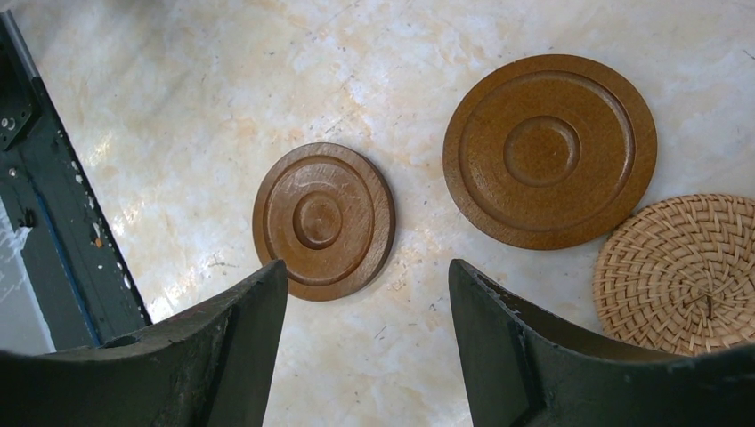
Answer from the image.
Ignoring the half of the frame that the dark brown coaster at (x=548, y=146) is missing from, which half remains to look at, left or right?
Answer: right
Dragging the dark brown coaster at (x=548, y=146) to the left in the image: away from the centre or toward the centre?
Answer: toward the centre
